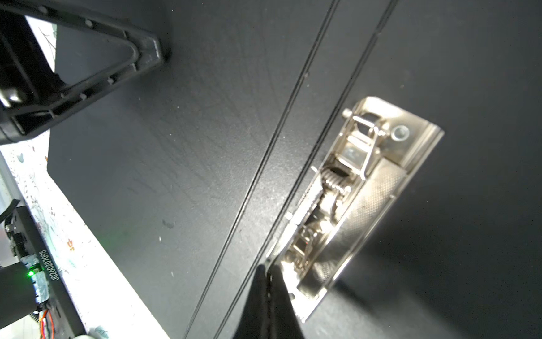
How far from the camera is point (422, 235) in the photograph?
0.257 feet

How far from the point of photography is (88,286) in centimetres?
23.0

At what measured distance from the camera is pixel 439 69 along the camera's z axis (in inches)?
2.69

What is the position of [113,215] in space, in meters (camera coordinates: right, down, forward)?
(-0.136, 0.037, 0.181)

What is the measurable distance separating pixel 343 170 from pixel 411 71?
0.040 metres

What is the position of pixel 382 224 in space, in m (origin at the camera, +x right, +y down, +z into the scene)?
(0.044, 0.020, 0.084)

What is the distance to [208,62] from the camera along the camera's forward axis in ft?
0.364

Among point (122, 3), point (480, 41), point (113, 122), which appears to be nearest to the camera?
point (480, 41)

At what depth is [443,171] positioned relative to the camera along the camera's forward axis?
72 millimetres

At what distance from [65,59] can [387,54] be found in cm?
26.1

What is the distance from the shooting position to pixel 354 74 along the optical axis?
8.1 cm

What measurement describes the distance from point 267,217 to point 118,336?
223 millimetres

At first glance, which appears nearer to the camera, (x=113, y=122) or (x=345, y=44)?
(x=345, y=44)

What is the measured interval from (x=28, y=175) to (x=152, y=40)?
31.0 cm

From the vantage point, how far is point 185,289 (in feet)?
0.490

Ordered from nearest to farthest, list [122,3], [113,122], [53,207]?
[122,3] < [113,122] < [53,207]

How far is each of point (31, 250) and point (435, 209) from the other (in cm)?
43.5

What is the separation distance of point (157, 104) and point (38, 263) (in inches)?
11.74

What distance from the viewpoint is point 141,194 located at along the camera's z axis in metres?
0.158

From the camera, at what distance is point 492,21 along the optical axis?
0.061 m

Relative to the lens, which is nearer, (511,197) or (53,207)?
(511,197)

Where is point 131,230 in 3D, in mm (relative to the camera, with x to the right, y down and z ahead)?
(-114, 46, 172)

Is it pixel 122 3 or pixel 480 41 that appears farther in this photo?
pixel 122 3
